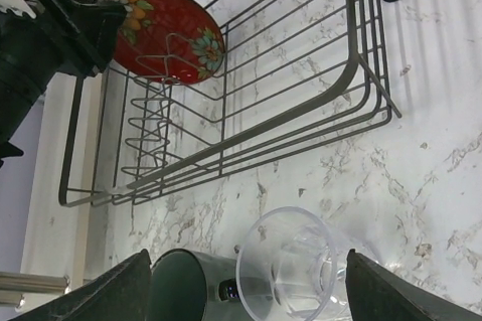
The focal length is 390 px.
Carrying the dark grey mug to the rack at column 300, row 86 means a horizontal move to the right in the frame.
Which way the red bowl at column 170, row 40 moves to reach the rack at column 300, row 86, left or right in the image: right.
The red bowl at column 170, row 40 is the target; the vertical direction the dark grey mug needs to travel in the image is up.
